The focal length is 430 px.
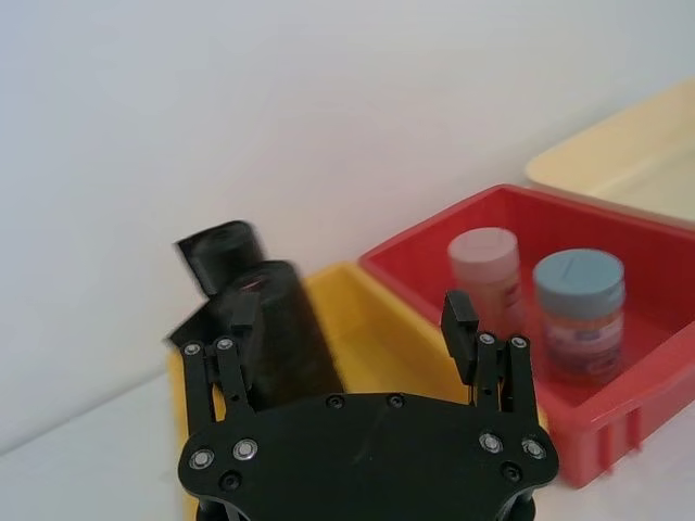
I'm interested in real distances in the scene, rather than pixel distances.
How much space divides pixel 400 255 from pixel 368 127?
14.3 cm

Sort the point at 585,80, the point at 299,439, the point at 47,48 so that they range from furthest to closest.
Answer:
the point at 585,80, the point at 47,48, the point at 299,439

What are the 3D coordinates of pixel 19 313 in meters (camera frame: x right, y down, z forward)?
(-0.301, 0.047, 0.389)

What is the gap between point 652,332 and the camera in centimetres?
32.6

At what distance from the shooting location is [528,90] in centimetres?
54.5

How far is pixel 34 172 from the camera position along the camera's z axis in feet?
1.15

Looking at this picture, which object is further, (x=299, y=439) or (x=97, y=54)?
(x=97, y=54)

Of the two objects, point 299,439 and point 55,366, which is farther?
point 55,366

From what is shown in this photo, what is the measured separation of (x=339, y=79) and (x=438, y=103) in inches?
5.06

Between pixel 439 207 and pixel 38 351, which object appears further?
pixel 439 207

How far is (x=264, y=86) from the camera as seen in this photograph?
40.0 centimetres

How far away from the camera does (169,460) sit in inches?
14.37

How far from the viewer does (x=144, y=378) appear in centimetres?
46.1

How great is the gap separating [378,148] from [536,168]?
0.18m

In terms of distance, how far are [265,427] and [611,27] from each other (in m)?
0.70

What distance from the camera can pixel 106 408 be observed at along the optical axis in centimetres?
44.1

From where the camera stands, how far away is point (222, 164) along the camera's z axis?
0.41 m

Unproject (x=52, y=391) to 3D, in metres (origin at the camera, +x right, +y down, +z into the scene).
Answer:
(-0.296, 0.130, 0.426)

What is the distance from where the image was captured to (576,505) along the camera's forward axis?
242 millimetres

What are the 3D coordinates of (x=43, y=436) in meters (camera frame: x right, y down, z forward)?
(-0.302, 0.175, 0.422)

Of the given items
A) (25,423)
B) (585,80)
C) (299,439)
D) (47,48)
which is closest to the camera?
(299,439)

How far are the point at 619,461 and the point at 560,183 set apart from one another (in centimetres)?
33.2

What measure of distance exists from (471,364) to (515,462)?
5.0 cm
